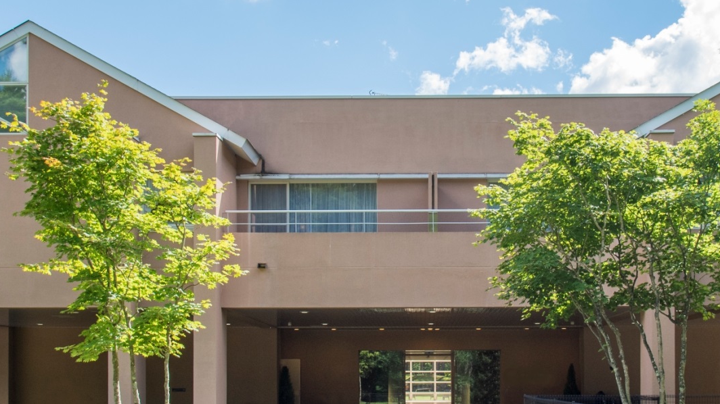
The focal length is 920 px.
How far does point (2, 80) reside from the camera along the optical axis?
23.7 m

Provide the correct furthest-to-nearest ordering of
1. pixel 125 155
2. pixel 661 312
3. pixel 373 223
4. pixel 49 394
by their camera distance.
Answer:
pixel 49 394
pixel 373 223
pixel 661 312
pixel 125 155

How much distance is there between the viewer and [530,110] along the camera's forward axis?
1067 inches

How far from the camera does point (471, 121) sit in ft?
90.0

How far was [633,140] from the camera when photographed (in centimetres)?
1791

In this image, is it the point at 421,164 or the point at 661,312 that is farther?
the point at 421,164

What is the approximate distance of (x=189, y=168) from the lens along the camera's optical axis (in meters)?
23.4

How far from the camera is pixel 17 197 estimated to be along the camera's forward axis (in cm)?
2318

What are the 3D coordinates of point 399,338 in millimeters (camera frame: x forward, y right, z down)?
(33754, 1463, 5006)

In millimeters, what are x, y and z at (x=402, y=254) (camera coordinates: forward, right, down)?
(23093, 1069, 1318)

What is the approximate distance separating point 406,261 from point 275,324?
31.7ft

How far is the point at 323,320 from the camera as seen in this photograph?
30506 millimetres

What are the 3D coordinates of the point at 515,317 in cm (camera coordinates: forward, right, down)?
(2797, 478, 353)

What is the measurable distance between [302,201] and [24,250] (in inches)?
303

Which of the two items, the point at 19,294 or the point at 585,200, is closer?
the point at 585,200

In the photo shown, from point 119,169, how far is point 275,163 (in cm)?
1167

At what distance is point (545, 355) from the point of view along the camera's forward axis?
33713 mm

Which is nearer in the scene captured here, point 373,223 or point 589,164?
point 589,164

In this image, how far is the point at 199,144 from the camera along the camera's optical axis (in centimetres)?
2281

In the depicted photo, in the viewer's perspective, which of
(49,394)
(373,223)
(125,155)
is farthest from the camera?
(49,394)

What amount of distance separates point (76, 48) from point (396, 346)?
16.1m

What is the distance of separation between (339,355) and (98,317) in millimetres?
18484

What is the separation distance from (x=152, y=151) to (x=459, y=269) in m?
9.14
